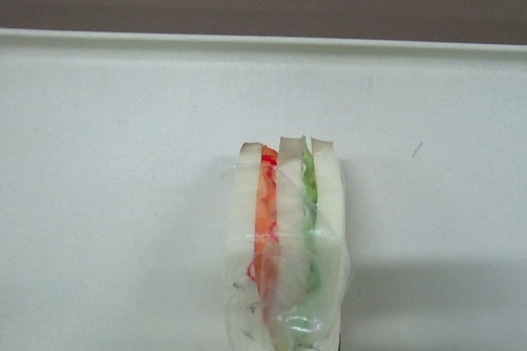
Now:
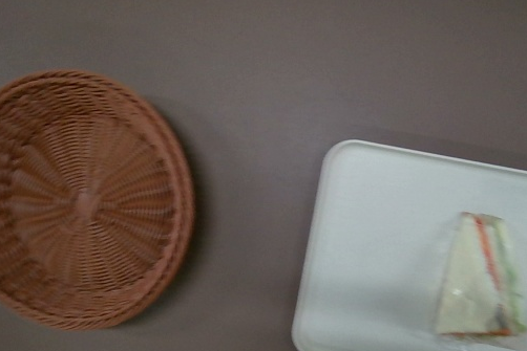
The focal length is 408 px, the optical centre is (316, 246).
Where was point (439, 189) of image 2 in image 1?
[193, 107]
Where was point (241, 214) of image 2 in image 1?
out of view
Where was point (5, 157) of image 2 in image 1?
out of view
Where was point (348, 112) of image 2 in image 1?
out of view
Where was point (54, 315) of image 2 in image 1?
out of view
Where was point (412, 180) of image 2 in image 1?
[133, 99]
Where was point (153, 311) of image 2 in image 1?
out of view
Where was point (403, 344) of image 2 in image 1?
out of view
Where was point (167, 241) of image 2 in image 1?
out of view
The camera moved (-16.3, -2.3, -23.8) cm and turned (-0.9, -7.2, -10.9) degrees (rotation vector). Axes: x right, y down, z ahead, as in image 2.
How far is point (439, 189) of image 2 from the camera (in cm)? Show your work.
Same point in image 1: (193, 107)
Lens distortion: small
Without the rotation = (193, 107) rotated by (0.9, 7.2, 10.9) degrees = (275, 88)
Shift in x = 275 - 439 = -164 px
Pixels from centre = 275 - 316 = -41 px
Depth = (focal length × move right - pixels from centre × move ahead) / shift = (408 × (-16.3) - (-41) × (-23.8)) / (-164) = (-6650.4 - 975.8) / (-164) = -7626.2 / (-164) = 46.5 cm
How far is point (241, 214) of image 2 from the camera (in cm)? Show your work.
Same point in image 1: out of view, so can't triangulate
Estimated depth ≈ 49.0 cm
